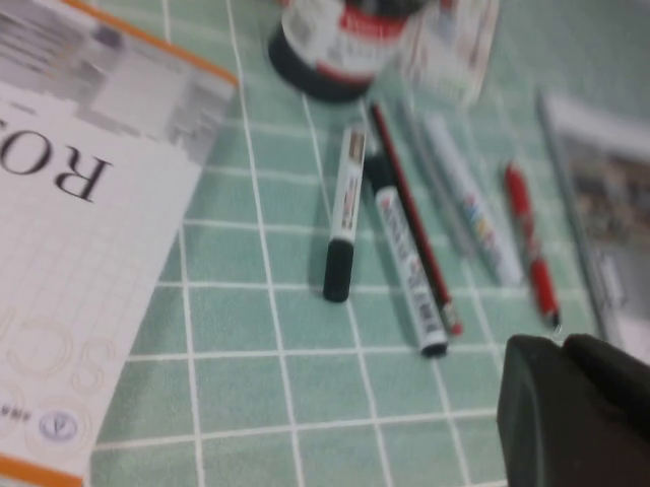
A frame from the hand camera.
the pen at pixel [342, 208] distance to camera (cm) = 39.1
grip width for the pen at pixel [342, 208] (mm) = 16
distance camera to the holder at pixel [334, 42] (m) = 0.411
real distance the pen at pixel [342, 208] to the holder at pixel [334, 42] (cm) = 11.4
